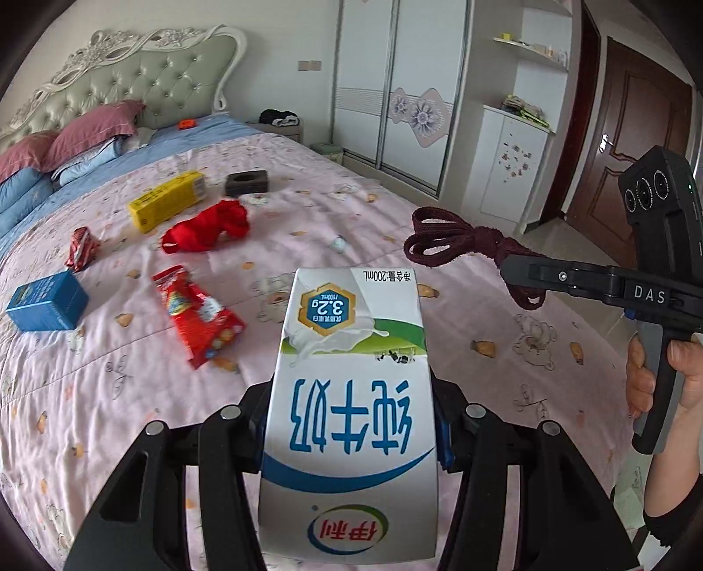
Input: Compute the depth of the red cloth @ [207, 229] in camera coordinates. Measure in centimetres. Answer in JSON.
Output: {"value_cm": 23.9}
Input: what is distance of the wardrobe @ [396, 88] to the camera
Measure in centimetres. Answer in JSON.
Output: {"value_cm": 133.7}
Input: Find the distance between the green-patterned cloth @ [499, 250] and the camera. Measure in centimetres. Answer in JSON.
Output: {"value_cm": null}
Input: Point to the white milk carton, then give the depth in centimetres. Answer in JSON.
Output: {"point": [352, 395], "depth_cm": 7.7}
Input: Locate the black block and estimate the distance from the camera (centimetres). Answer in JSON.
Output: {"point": [247, 182], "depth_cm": 35.6}
